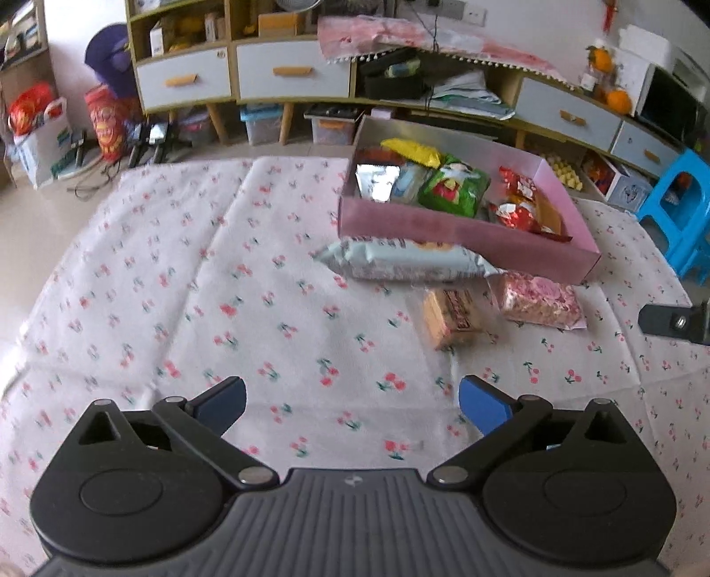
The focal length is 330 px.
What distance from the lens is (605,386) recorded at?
8.10 inches

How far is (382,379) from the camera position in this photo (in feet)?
0.667

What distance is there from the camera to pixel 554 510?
0.140ft

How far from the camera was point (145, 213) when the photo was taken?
0.986ft

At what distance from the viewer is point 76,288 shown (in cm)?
23.2

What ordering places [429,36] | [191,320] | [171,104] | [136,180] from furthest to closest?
[171,104] → [429,36] → [136,180] → [191,320]

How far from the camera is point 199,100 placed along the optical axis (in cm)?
87.8

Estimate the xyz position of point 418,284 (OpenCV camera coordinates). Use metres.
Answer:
(0.051, -0.013, 0.252)

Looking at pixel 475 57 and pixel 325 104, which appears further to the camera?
pixel 325 104

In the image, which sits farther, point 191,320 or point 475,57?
point 475,57

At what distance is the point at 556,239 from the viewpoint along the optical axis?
241 millimetres

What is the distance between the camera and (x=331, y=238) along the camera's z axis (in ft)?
0.925

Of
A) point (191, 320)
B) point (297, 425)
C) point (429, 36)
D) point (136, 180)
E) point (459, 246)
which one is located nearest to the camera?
point (297, 425)

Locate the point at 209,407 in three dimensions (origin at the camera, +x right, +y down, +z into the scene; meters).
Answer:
(-0.048, 0.035, 0.099)

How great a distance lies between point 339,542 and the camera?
0.140ft

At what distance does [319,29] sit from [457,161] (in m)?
0.812

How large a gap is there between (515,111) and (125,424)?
3.935 ft

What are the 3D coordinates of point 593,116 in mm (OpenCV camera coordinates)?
(862, -664, 800)

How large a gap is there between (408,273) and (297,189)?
163 millimetres

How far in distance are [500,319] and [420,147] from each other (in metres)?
0.194

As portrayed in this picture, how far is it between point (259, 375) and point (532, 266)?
0.806ft

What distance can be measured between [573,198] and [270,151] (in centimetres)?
96.4
